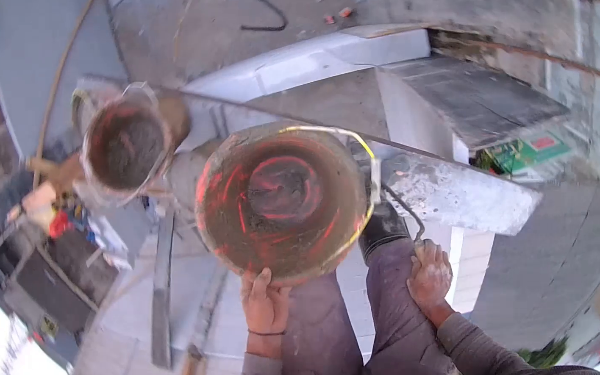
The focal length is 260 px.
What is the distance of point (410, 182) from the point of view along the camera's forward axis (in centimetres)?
97.6

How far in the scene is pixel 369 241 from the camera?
70.8 cm

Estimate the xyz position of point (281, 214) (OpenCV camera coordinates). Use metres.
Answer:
(-0.044, 0.065, 0.634)

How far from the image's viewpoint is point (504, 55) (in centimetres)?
48.5

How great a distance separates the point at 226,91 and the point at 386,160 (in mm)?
629

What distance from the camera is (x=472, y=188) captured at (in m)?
0.969

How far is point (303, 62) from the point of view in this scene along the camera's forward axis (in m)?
0.793

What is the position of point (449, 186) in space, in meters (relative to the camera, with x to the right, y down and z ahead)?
(0.622, 0.010, 0.963)

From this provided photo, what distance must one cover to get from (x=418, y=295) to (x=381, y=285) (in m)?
0.124

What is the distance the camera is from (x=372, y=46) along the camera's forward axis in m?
0.739

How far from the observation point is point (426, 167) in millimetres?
919

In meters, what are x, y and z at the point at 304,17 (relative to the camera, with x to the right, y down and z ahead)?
(0.014, -1.620, 2.121)

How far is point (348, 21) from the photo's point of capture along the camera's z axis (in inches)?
84.57

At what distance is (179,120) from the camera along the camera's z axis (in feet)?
2.520
